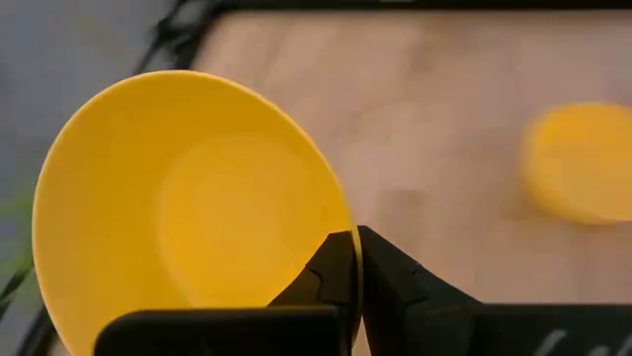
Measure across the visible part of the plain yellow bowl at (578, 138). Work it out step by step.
Real size ≈ 11.2 cm
Edge pixels: (577, 104), (577, 222)
Size in the image = 222 − 104 = 118 px
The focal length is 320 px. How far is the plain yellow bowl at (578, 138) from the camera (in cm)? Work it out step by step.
Depth = focal length × real size ÷ size in the image = 320 × 11.2 ÷ 118 = 30.4 cm
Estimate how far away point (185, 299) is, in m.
0.144
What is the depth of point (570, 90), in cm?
36.1
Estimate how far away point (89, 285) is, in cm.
12.7
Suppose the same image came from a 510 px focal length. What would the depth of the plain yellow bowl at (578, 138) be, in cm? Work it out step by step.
Depth = focal length × real size ÷ size in the image = 510 × 11.2 ÷ 118 = 48.4 cm
